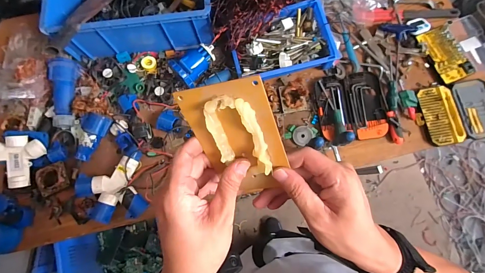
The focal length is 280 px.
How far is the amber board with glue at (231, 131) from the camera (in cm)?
24.8
